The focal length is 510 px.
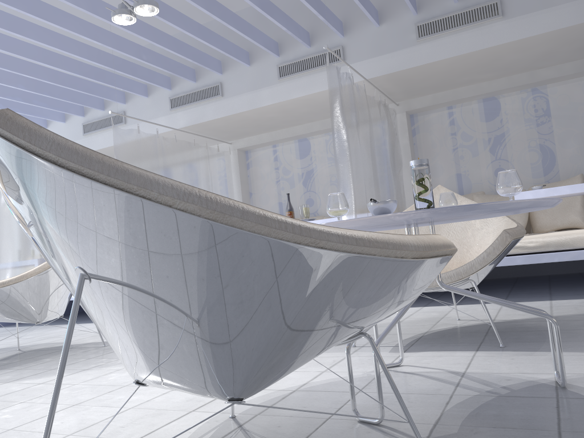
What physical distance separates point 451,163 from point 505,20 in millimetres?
1690

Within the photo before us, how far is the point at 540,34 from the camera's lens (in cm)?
406

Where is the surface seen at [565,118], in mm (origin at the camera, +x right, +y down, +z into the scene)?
(2714, -999, 5019)

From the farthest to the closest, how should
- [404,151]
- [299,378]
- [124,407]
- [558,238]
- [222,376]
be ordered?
[404,151] > [558,238] > [299,378] > [124,407] > [222,376]

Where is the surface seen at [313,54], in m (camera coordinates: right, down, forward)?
(0.21, -1.60, 4.92)

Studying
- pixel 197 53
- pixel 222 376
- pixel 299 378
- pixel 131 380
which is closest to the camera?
pixel 222 376

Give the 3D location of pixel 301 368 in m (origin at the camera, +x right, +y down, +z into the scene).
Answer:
(0.04, 0.60, 2.05)

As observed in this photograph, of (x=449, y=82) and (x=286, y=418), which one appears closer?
(x=286, y=418)

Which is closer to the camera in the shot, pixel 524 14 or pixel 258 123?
pixel 524 14

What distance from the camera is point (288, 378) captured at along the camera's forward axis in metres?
1.89

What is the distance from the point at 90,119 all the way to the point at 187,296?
6134mm

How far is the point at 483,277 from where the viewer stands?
2287mm

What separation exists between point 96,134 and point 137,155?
158 cm

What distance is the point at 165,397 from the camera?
181 centimetres

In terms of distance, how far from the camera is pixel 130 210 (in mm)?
760

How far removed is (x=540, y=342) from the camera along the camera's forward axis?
2.05 m

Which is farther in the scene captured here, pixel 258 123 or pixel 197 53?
pixel 258 123

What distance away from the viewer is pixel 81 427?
156cm

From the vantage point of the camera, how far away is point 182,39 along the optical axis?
18.6ft

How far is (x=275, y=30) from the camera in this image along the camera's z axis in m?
5.14

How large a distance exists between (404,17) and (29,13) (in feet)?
10.1

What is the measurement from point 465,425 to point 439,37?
389 cm

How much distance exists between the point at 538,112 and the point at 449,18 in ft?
5.01
